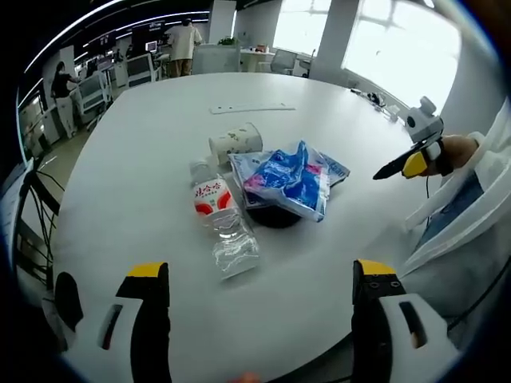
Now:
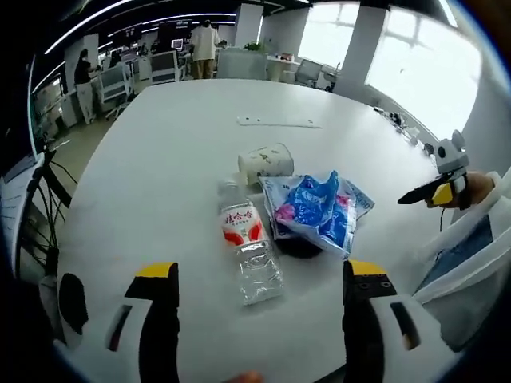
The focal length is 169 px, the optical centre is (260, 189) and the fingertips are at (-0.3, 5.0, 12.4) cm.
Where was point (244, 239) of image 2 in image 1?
[213, 208]
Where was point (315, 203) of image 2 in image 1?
[285, 172]
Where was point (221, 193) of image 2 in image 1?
[193, 173]
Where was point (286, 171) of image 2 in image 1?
[255, 148]
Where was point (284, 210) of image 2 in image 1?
[253, 179]
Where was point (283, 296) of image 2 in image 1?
[261, 267]
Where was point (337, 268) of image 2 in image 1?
[313, 234]
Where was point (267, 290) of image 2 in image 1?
[243, 261]
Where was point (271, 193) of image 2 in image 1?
[240, 167]
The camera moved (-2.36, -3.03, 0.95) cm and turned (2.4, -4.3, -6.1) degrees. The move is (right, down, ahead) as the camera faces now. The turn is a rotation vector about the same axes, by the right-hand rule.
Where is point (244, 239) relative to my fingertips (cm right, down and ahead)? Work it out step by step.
In image 1: (213, 208)
Lens distortion: small
Corrected for the turn = (213, 208) rotated by (-2.4, 4.3, 6.1) degrees = (224, 210)
Parallax in y = 210 - 239 = -29 px
Pixels from centre = 210 - 189 = 21 px
Depth = (focal length · move down - pixels from centre · move ahead) / parallax = (169 · (-3.03) - 21 · 0.95) / (-29) = (-512.07 - 19.95) / (-29) = -532.02 / (-29) = 18.3 cm
Right of the camera ≈ -1.8 cm
Down from the camera ≈ 5.6 cm
From the fingertips = (right, down, depth) - fingertips = (-1.8, 5.6, 18.3) - (-0.3, 5.0, 12.4) = (-1.5, 0.6, 5.9) cm
If I closed now, would that point be between the fingertips? no
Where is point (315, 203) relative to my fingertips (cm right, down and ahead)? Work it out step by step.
In image 1: (285, 172)
Lens distortion: small
Corrected for the turn = (285, 172) rotated by (-2.4, 4.3, 6.1) degrees = (299, 182)
Parallax in y = 182 - 203 = -21 px
Pixels from centre = 182 - 189 = -7 px
Depth = (focal length · move down - pixels from centre · move ahead) / parallax = (169 · (-3.03) - (-7) · 0.95) / (-21) = (-512.07 - (-6.65)) / (-21) = -505.42 / (-21) = 24.1 cm
Right of the camera ≈ 8.1 cm
Down from the camera ≈ 2.1 cm
From the fingertips = (right, down, depth) - fingertips = (8.1, 2.1, 24.1) - (-0.3, 5.0, 12.4) = (8.4, -2.9, 11.7) cm
If I closed now, would that point be between the fingertips? no
